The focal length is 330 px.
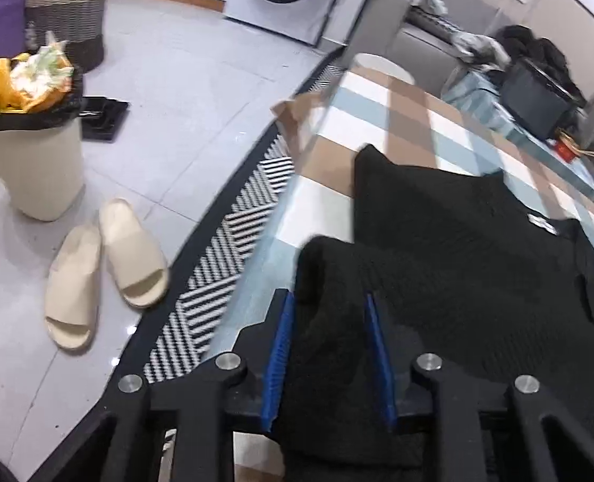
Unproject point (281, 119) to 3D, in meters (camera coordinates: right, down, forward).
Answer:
(-0.033, -0.247, 0.643)

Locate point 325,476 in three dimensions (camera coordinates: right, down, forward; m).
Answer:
(0.011, 0.110, 0.124)

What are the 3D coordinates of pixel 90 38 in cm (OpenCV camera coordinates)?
(-100.0, -92.2, 110.5)

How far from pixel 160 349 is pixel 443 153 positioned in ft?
2.21

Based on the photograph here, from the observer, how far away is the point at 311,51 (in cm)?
200.3

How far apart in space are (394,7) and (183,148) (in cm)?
131.8

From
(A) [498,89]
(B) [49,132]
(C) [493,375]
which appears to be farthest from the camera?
(A) [498,89]

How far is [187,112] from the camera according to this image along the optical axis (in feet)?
4.01

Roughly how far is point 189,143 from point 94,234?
51.4 cm

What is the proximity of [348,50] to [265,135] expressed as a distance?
90.5cm

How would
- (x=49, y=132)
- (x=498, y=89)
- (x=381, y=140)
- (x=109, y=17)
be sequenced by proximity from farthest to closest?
(x=109, y=17) > (x=498, y=89) > (x=49, y=132) > (x=381, y=140)

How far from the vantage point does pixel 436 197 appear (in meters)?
0.29

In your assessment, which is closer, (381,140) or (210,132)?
(381,140)

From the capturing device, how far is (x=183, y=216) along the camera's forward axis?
919mm

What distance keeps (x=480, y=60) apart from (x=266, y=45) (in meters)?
1.35

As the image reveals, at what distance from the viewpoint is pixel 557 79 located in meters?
1.11

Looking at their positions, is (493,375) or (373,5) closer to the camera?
(493,375)

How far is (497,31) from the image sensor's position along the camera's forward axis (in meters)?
1.93

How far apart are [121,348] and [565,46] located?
350.8 centimetres

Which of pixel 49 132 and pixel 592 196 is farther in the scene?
pixel 592 196

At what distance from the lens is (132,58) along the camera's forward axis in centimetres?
139.3

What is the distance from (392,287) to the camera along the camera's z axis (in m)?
0.19

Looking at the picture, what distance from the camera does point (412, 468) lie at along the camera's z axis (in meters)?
0.13
